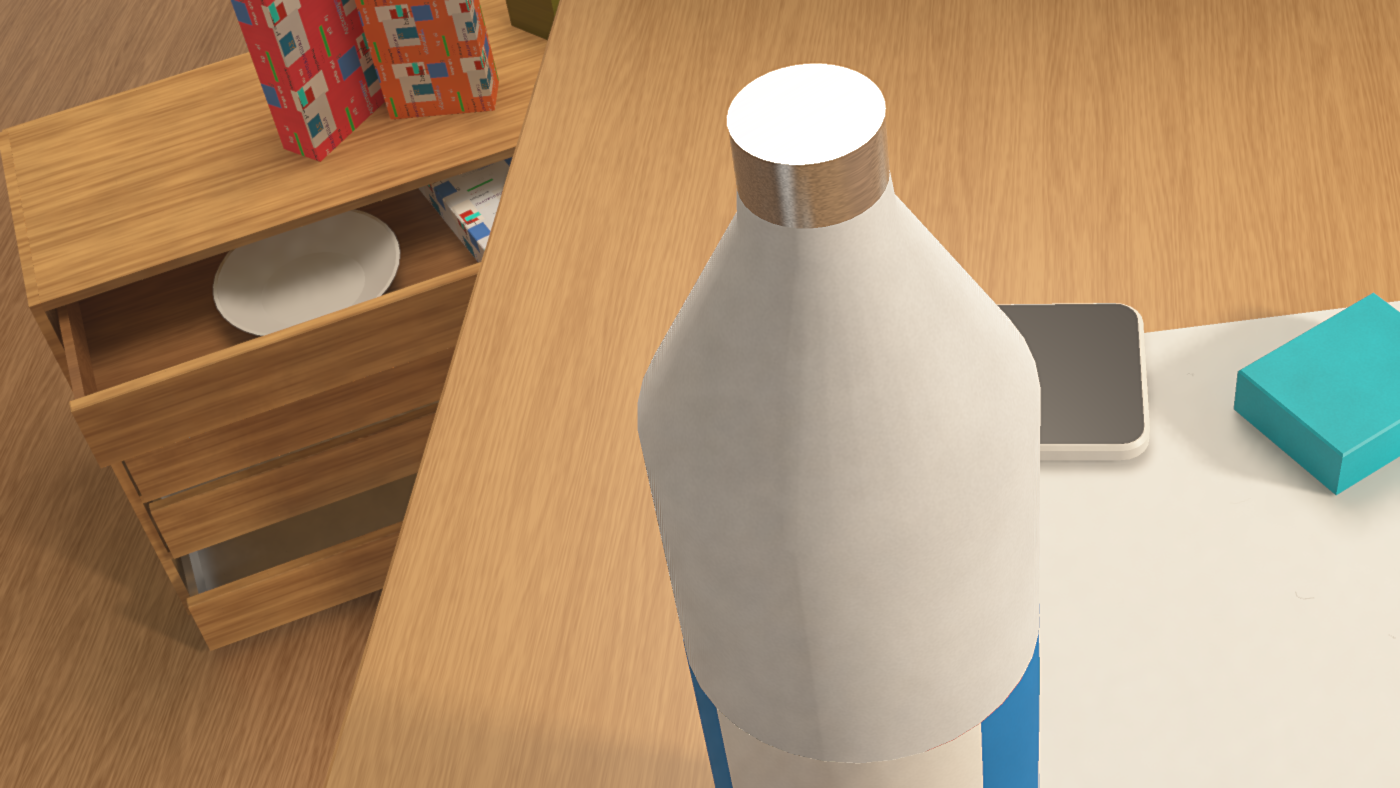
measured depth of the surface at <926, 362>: 0.389 m
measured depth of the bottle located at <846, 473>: 0.391 m
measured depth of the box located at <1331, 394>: 0.687 m
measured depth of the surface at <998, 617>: 0.434 m
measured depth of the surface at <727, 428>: 0.397 m
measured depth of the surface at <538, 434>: 0.751 m
